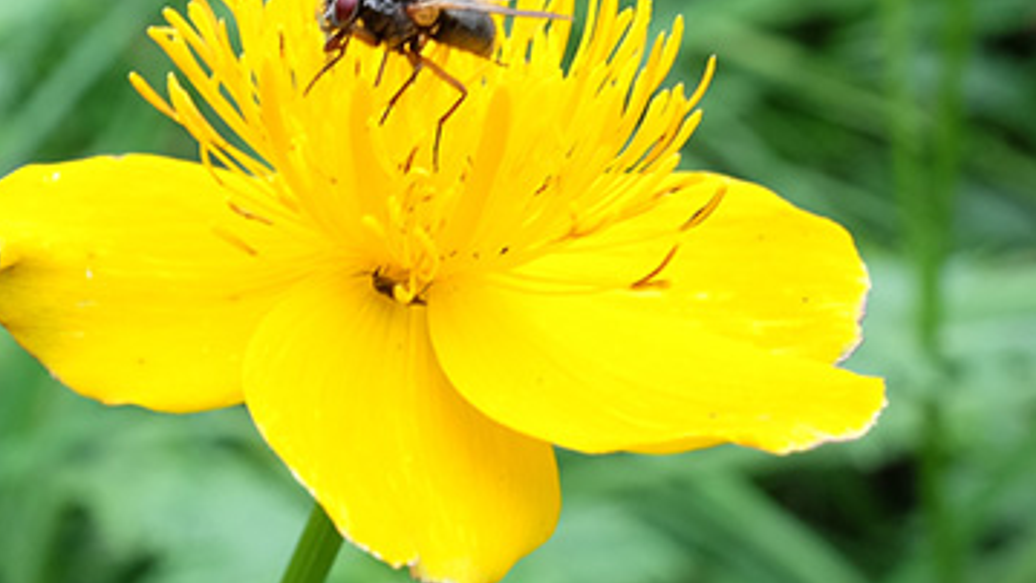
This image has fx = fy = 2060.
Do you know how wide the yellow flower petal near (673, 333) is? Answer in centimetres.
I'd say 1.5 cm.

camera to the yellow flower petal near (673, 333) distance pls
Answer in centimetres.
It's roughly 11.7 cm from the lens.

